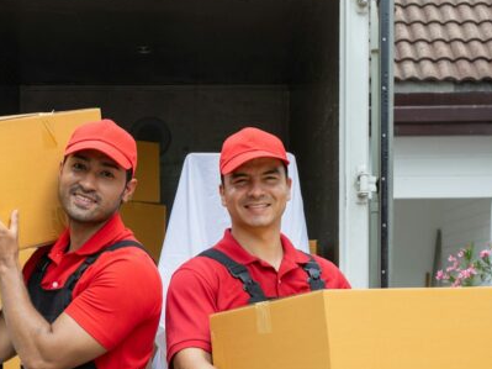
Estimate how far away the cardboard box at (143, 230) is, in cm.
502.7
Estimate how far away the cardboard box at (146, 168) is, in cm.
500.0
